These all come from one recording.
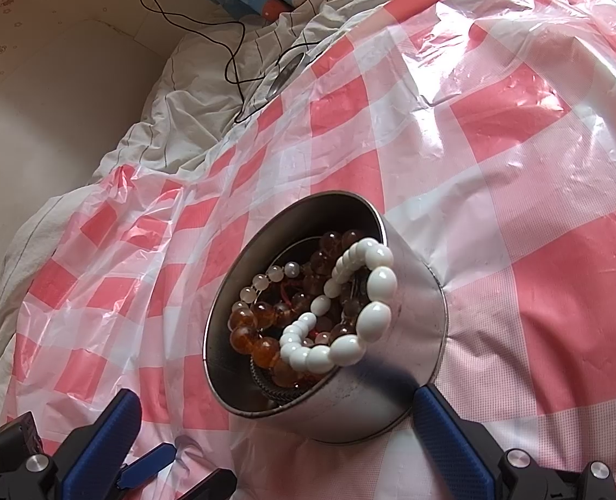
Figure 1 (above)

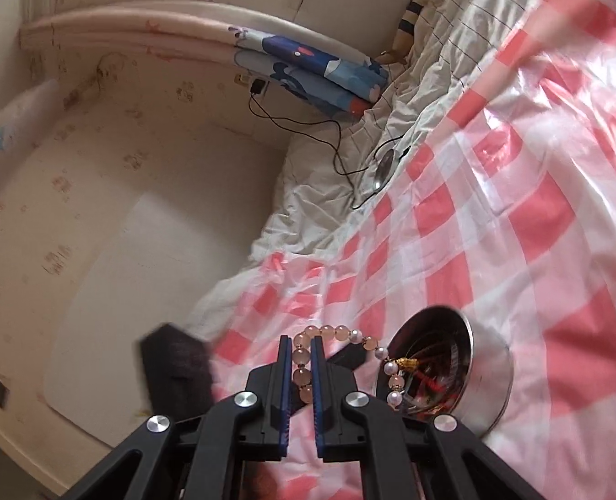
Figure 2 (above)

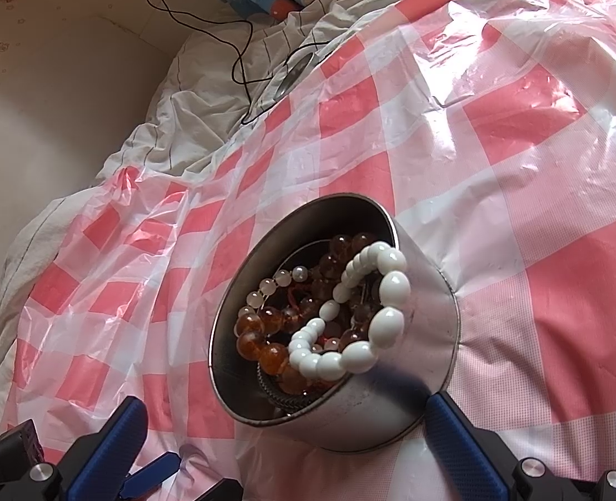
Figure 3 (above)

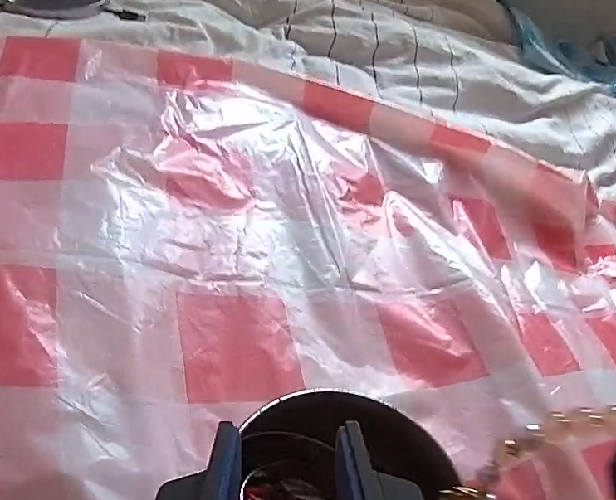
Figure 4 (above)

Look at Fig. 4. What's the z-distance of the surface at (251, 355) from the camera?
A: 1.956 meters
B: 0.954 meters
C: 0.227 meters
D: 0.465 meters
C
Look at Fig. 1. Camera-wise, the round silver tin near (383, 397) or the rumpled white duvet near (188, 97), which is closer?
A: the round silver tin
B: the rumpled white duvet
A
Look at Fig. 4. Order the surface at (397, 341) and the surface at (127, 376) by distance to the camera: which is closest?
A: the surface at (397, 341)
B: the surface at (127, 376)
B
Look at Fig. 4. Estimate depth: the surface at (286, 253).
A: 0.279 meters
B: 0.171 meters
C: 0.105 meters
A
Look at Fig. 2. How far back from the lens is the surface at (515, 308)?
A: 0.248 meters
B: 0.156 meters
B
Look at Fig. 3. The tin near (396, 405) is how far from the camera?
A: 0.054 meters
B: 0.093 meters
B
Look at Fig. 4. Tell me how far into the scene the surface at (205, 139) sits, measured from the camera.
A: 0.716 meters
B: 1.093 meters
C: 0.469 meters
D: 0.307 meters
D
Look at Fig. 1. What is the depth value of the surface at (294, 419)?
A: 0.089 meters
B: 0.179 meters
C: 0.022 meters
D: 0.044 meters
A
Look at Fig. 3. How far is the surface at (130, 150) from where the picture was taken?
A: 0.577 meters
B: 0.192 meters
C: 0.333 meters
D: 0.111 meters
A
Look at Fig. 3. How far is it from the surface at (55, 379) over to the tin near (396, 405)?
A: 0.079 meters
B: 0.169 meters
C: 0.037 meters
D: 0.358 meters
D
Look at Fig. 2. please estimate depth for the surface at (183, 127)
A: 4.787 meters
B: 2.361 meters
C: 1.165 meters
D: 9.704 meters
C
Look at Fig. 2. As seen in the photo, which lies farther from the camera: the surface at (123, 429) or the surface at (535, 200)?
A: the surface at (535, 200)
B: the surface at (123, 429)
B
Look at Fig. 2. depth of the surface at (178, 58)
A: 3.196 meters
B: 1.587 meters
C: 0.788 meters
C
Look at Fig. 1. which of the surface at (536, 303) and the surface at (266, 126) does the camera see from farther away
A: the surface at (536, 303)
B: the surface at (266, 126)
B
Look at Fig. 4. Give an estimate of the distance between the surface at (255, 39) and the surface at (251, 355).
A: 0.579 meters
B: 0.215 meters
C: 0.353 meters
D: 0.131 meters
C
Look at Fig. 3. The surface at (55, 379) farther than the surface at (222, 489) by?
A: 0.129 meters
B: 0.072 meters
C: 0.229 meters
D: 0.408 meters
A
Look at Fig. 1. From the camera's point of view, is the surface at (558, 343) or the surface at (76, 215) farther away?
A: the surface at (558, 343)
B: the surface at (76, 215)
B
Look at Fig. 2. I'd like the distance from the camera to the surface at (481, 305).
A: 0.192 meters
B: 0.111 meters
A
